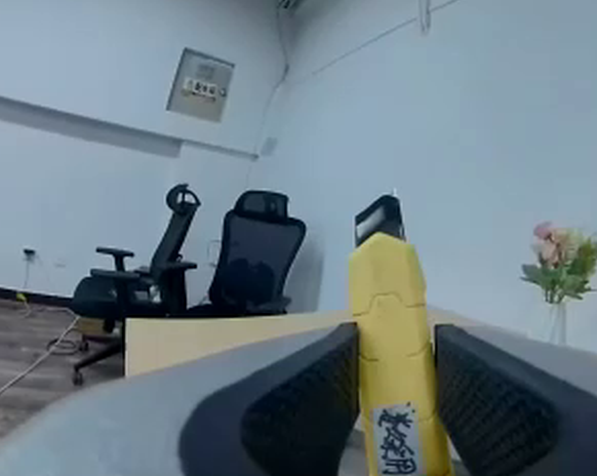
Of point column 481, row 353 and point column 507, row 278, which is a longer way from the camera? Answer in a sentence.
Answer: Measured from the camera, the farther of point column 481, row 353 and point column 507, row 278 is point column 507, row 278.
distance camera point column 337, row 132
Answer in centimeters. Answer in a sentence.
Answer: The distance between the lens and point column 337, row 132 is 183.2cm.
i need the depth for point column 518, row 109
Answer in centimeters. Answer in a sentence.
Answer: Point column 518, row 109 is at a depth of 82.1cm.
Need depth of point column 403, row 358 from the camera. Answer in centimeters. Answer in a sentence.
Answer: The camera is separated from point column 403, row 358 by 10.3cm.
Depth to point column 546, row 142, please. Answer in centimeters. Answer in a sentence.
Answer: The camera's distance to point column 546, row 142 comes out to 74.1cm.
